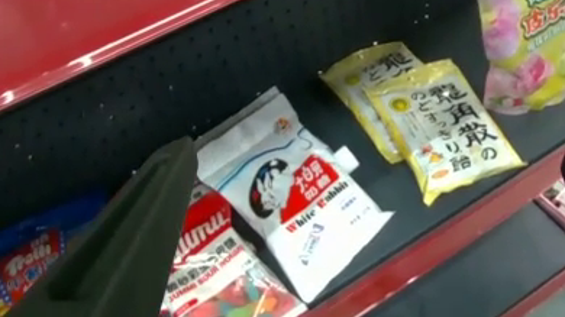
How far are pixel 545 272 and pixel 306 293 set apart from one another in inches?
23.00

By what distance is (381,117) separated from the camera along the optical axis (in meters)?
0.601

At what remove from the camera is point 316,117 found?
2.126 ft

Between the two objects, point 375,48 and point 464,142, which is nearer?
point 464,142

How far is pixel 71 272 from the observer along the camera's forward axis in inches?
3.49

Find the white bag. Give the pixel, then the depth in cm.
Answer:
(303, 197), 53.7 cm

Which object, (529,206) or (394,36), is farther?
(529,206)

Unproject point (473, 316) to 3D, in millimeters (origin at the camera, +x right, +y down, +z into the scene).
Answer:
(349, 291, 831)

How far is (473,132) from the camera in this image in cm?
55.8

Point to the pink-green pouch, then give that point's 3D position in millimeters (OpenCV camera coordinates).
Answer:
(538, 16), at (284, -158, 505)

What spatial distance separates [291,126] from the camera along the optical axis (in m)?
0.587

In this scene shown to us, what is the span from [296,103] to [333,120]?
6.4cm

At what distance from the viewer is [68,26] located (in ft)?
0.599

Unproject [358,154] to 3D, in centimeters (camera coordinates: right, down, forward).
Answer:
(9.7, -0.5, 59.8)

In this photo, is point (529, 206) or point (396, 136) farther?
point (529, 206)

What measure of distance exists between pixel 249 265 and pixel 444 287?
512mm

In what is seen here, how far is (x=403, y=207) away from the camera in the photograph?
1.779 feet

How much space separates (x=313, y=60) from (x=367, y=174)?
18.8 cm

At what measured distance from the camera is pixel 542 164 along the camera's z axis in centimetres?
55.0

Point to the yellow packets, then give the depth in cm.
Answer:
(449,135), 55.9 cm
